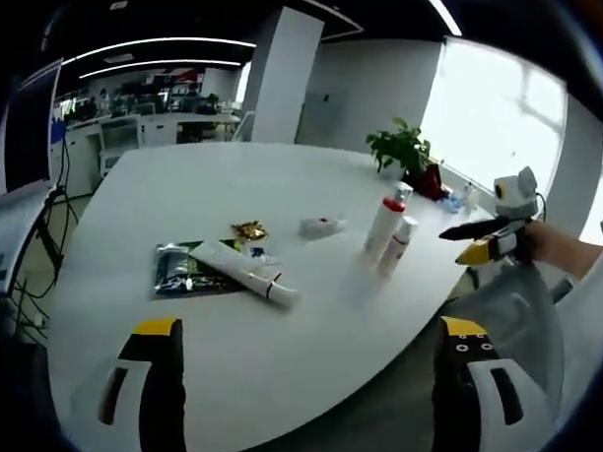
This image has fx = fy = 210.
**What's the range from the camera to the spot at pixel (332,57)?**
275.9 cm.

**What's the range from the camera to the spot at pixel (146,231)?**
33.8 cm.

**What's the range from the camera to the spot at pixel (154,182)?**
51.2 cm.

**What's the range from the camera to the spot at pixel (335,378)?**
20.0 cm.

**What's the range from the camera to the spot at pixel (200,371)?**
17.3 cm.

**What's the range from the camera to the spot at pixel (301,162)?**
92.7 cm.

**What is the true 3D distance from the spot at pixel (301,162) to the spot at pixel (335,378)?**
86.9 cm.

